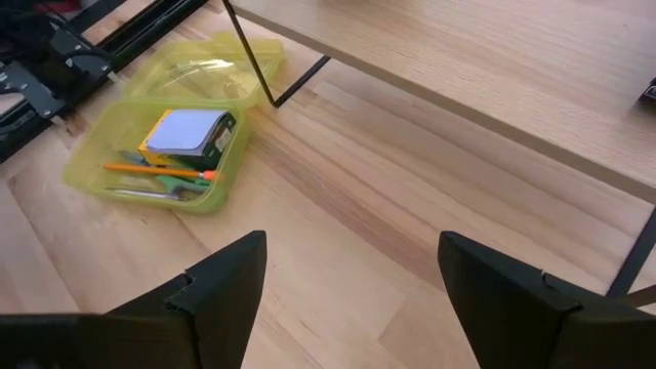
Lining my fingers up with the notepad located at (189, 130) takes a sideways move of 169mm to the left.
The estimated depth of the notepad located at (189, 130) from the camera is 389mm.
